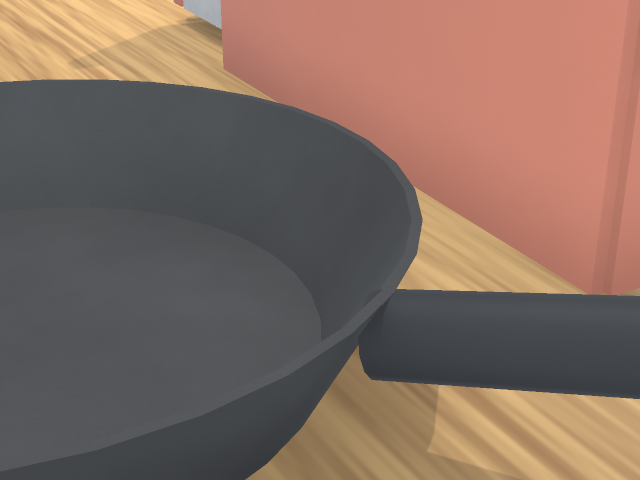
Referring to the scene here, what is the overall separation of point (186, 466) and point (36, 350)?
99 mm

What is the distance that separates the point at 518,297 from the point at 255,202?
0.151 metres

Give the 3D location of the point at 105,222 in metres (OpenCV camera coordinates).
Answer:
(-0.077, -0.006, 0.370)

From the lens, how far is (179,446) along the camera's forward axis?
0.199m

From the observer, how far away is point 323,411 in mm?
271

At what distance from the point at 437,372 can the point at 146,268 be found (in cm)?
13.9

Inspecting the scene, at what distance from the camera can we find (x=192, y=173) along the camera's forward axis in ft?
1.225

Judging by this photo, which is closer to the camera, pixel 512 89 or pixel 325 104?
pixel 512 89

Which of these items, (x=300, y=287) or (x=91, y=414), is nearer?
(x=91, y=414)

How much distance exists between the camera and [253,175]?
1.182 ft

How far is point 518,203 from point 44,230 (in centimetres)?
16.6

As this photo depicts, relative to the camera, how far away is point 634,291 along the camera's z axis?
1.086ft

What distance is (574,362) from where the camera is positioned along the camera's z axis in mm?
212

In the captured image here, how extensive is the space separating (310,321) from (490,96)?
107 millimetres

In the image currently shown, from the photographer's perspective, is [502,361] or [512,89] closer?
[502,361]

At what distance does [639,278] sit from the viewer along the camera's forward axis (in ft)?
1.087

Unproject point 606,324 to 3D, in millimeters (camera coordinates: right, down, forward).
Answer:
(59, 17, 210)

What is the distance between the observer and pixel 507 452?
0.255 meters

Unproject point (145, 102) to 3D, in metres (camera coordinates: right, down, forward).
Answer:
(-0.065, -0.051, 0.383)

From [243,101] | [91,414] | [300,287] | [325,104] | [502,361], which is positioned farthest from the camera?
[325,104]

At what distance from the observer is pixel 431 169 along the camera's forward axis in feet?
1.300

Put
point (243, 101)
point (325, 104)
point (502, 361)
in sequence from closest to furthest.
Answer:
point (502, 361) → point (243, 101) → point (325, 104)
